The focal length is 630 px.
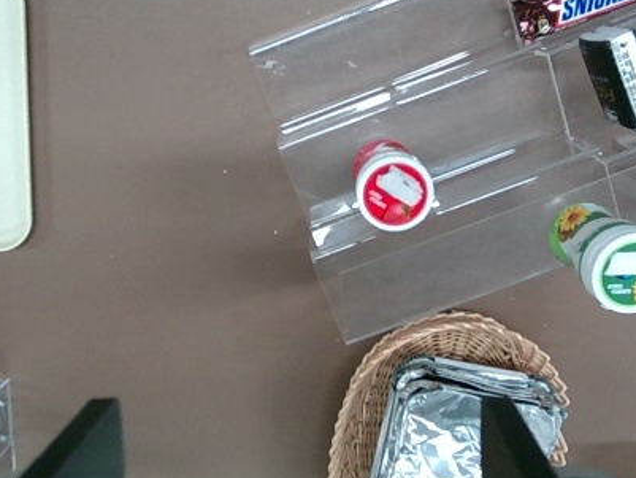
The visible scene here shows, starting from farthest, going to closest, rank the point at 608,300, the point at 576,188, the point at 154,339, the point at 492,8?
the point at 154,339
the point at 492,8
the point at 576,188
the point at 608,300

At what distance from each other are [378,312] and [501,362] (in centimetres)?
19.4

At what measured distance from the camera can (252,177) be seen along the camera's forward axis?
59.4 centimetres

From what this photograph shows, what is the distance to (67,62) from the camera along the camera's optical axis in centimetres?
56.6

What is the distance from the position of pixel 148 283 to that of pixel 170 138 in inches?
5.76

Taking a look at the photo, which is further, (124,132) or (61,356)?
(61,356)

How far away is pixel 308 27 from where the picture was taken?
544mm

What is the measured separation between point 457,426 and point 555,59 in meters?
0.340

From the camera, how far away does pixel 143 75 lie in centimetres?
56.7

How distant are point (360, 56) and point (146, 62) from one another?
7.58 inches

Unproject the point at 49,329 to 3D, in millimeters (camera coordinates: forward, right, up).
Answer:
(651, -265, -89)

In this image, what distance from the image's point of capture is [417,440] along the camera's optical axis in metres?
0.572

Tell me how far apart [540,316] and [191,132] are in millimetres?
386

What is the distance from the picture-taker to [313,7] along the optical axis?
0.540 meters

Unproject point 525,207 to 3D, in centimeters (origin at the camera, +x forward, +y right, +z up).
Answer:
(46.5, 15.6, 2.4)

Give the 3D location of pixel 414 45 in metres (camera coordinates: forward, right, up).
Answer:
(0.545, 0.086, 0.172)

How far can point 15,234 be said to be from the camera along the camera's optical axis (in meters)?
0.615

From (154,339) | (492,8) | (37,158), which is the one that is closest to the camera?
(492,8)

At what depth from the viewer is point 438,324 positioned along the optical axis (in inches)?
24.08

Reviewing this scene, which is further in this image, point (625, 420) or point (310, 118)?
point (625, 420)

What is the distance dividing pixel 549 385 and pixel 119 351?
1.370 ft

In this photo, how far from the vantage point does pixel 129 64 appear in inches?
22.22

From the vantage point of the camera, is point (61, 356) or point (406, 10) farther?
point (61, 356)
